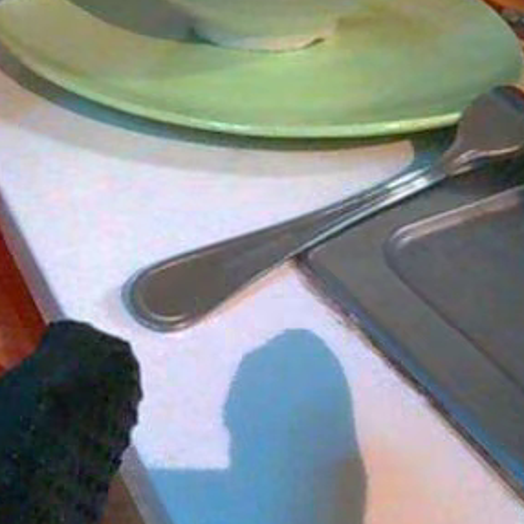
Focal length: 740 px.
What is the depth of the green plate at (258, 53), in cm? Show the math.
Actual span ~ 20.9 cm
Edges: (10, 56), (521, 50)
Apparent span = sqrt((521 - 10)**2 + (56 - 50)**2) = 511 px
Distance from the camera = focal length * actual span / apparent span = 740 * 20.9 / 511 = 30.3 cm
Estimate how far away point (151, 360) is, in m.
0.185
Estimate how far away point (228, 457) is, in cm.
16.3
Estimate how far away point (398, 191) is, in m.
0.236
